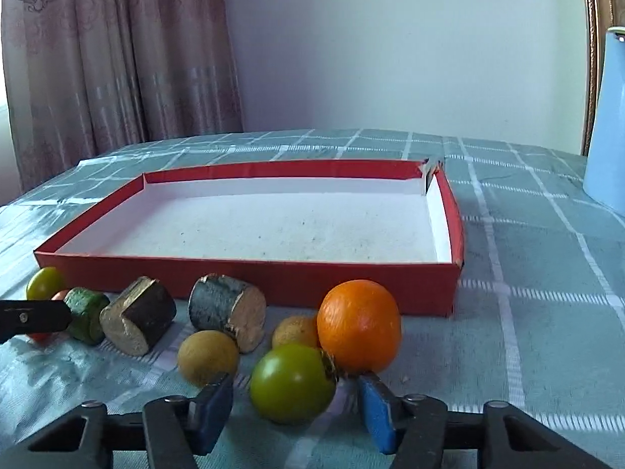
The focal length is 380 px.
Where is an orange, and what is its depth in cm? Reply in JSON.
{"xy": [359, 326], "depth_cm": 15.7}
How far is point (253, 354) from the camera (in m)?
0.193
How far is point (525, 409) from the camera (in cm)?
14.2
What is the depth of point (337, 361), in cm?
16.3
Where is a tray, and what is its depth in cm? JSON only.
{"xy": [308, 226], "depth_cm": 31.1}
